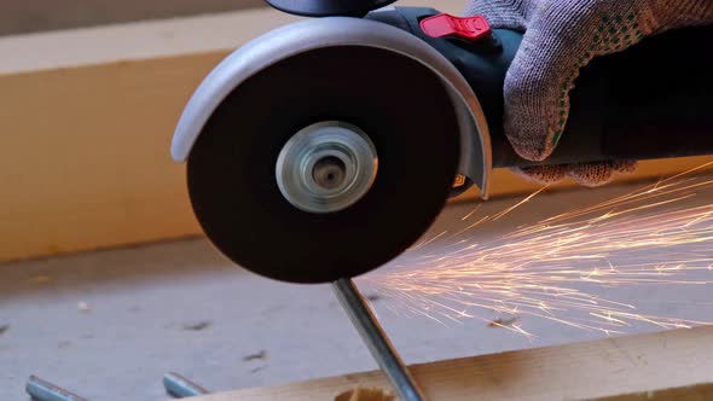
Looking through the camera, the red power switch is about 24.2 in away.
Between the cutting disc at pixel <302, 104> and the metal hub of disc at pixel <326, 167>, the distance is 1.2 in.
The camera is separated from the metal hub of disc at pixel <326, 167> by 23.5 in.
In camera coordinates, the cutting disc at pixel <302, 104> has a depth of 23.2 in.
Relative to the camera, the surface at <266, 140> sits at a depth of 23.3 in.
